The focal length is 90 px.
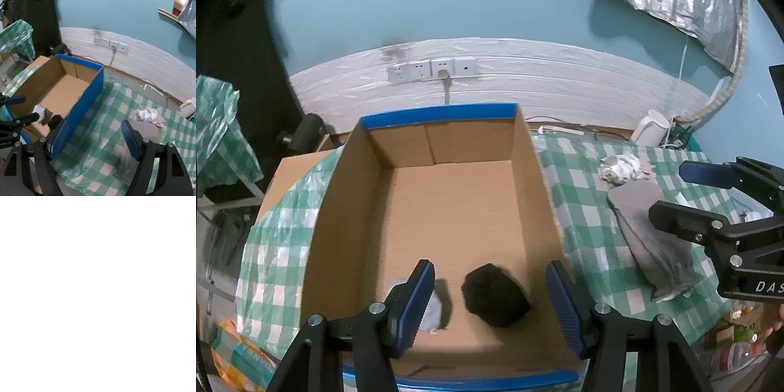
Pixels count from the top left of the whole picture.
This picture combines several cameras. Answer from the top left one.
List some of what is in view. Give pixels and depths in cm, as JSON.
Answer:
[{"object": "crumpled white-and-grey patterned cloth", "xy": [147, 114], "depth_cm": 26.6}, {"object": "flat grey sock", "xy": [148, 129], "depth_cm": 24.4}]

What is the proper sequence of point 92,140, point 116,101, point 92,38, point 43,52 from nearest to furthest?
point 92,140 → point 116,101 → point 92,38 → point 43,52

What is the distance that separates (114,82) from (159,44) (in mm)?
548

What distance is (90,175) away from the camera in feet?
0.64

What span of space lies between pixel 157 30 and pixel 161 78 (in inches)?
17.15

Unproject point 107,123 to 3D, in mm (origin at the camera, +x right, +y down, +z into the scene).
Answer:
(31, 78, 282)

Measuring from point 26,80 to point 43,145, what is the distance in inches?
12.05

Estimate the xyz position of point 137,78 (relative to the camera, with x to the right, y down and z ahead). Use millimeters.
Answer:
(400, -196, 874)

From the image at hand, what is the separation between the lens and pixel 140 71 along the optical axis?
804 millimetres

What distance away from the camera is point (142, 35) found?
533 millimetres

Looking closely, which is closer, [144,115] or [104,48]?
[144,115]

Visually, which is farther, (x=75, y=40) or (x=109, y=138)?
(x=75, y=40)

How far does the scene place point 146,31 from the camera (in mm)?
485

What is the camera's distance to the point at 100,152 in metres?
0.24

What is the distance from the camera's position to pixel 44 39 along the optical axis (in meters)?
0.75

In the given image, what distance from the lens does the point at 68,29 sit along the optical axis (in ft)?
2.63

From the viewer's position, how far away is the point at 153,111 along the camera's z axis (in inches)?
10.51

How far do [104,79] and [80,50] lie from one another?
2.620ft
